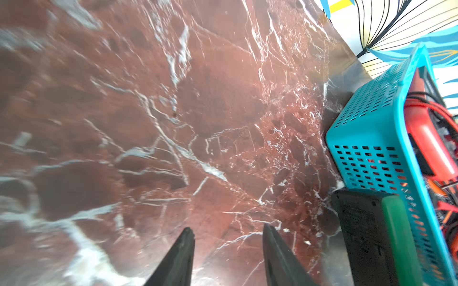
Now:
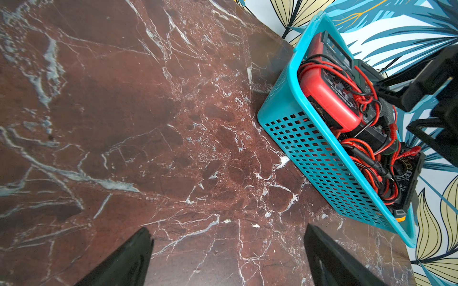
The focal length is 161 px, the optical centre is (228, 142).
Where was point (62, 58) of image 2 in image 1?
[190, 44]
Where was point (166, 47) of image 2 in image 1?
[264, 49]
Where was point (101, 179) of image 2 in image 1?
[202, 161]
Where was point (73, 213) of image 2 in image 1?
[181, 186]
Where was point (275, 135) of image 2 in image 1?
[341, 159]
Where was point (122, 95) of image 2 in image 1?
[227, 88]
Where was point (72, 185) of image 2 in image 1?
[183, 161]
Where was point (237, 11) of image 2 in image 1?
[324, 23]
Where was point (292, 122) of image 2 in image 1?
[373, 153]
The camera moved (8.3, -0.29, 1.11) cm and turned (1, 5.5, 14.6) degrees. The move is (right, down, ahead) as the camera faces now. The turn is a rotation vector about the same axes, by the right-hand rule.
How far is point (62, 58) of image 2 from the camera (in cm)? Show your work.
In image 1: (190, 44)
Lens distortion: small, but non-square pixels can throw off triangulation
Depth ≈ 15.7 cm
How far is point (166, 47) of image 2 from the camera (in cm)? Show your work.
In image 1: (264, 49)
Lens distortion: small, but non-square pixels can throw off triangulation
Depth ≈ 22.3 cm
